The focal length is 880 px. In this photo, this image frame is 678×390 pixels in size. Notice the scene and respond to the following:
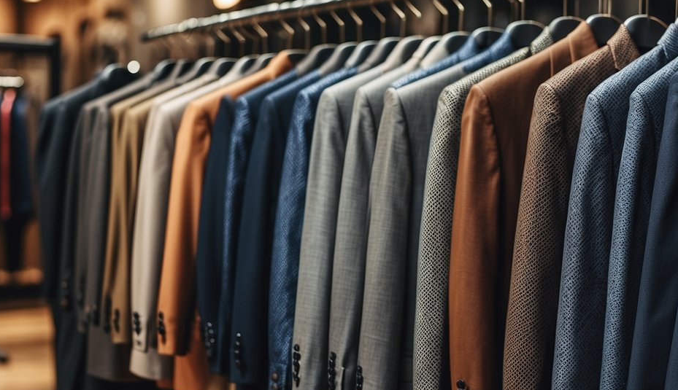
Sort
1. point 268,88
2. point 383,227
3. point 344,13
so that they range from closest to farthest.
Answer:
point 383,227, point 268,88, point 344,13

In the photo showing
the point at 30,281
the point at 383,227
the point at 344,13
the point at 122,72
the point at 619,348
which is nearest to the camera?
the point at 619,348

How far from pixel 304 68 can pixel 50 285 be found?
118 cm

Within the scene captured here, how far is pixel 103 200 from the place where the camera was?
2.50m

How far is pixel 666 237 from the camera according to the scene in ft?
4.31

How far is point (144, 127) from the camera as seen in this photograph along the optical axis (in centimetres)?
245

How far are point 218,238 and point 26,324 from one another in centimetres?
444

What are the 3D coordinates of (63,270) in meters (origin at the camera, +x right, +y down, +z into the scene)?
(-0.85, 0.23, 2.69)

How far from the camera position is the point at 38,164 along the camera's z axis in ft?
9.55

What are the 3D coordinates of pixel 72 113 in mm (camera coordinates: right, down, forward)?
(-856, -263, 2795)

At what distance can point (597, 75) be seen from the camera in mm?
1533

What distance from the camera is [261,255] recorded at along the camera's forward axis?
1946 mm

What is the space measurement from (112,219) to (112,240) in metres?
0.06

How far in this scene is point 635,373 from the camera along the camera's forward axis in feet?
4.26

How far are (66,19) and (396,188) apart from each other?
5.54 metres

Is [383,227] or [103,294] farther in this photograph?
[103,294]

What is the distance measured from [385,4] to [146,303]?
193 cm

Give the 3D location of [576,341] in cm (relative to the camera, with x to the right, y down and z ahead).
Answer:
(37, 23, 139)

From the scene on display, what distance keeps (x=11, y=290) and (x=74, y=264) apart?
14.2 feet

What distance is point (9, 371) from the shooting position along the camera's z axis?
4.79 meters

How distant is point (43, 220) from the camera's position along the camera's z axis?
9.09ft

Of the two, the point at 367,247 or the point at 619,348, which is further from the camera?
the point at 367,247

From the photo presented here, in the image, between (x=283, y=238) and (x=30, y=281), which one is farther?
(x=30, y=281)
